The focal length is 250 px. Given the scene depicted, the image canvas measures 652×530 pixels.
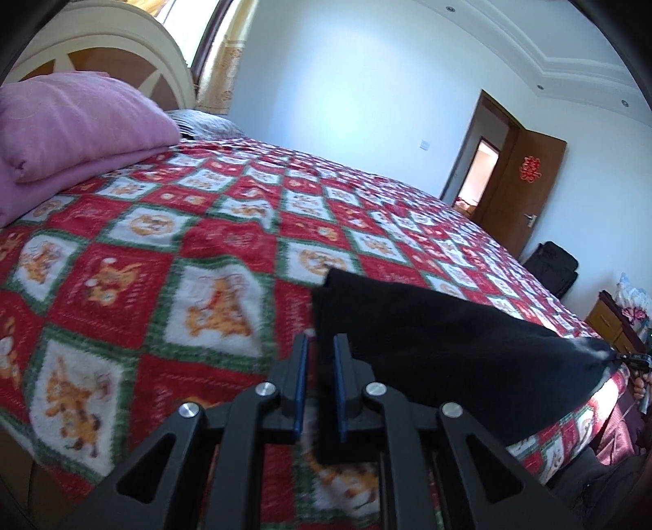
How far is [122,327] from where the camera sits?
0.126 metres

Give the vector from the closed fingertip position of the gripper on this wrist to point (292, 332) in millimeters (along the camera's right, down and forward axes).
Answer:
(-18, 4, 42)

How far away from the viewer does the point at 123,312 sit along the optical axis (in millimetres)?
133

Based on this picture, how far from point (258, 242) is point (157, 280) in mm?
113

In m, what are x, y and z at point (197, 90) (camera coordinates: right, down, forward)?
(-0.796, -1.230, 1.149)

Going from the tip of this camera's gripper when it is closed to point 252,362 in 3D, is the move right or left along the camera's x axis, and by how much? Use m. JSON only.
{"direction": "left", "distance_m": 0.041}

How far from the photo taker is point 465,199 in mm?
4114

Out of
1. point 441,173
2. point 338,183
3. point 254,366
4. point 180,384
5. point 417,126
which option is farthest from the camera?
point 441,173

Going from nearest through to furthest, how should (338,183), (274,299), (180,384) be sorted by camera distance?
1. (180,384)
2. (274,299)
3. (338,183)

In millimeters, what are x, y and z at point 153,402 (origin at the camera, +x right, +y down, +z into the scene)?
(-94, 70, 106)

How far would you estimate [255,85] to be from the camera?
5.627 ft

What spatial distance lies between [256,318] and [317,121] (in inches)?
92.89

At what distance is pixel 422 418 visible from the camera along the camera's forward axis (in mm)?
63

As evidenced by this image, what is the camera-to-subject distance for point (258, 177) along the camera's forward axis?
51.2 centimetres

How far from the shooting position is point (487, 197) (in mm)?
2621

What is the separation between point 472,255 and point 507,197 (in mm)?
2688

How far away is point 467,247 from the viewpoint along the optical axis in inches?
24.47

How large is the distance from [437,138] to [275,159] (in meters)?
2.227

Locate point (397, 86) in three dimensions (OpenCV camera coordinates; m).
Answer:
(0.776, -1.866, 1.807)

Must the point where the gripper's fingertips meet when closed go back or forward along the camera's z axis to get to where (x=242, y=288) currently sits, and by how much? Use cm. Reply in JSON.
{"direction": "forward", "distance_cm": 4.5}

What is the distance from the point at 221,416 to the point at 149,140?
579 millimetres

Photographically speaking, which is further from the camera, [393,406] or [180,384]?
[180,384]

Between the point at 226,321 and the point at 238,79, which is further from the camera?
the point at 238,79

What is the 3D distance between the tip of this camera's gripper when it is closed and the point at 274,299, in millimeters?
68

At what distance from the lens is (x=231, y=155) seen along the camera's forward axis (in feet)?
2.131

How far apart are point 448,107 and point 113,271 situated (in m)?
2.950
